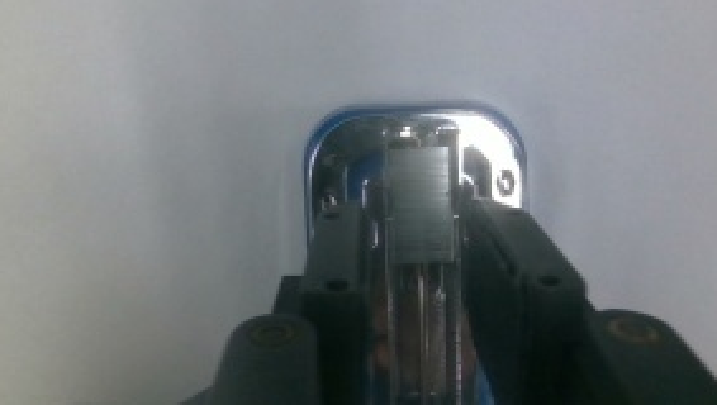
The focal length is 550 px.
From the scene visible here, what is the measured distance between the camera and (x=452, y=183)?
0.105 meters

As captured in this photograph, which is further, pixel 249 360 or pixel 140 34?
pixel 140 34

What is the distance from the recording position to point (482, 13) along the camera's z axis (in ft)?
0.477

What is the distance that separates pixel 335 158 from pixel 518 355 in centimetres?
7.4

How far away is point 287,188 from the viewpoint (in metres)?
0.152

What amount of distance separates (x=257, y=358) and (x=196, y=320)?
3.86 inches

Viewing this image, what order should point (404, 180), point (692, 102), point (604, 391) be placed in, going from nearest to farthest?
point (604, 391) → point (404, 180) → point (692, 102)

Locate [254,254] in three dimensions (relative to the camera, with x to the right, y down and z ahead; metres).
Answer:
(-0.029, 0.014, 0.153)

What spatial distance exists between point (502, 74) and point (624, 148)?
0.037 metres

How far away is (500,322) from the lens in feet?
0.261

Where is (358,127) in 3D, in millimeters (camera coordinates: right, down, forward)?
(0, -18, 135)

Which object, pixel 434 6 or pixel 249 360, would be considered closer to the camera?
pixel 249 360

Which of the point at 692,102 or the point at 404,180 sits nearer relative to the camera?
the point at 404,180

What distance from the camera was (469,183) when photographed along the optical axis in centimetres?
11.3

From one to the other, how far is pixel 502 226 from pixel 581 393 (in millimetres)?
31

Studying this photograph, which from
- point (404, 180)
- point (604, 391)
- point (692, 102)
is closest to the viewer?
point (604, 391)

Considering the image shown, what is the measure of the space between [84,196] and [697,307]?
0.170 meters

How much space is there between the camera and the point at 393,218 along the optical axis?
0.336 feet

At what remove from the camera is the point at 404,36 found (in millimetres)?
147

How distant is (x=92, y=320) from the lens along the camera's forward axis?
15.7cm

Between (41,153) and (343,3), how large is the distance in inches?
3.72

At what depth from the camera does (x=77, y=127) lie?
15.6 cm

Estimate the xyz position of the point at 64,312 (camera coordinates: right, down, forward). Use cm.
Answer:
(-8.4, 3.2, 15.8)
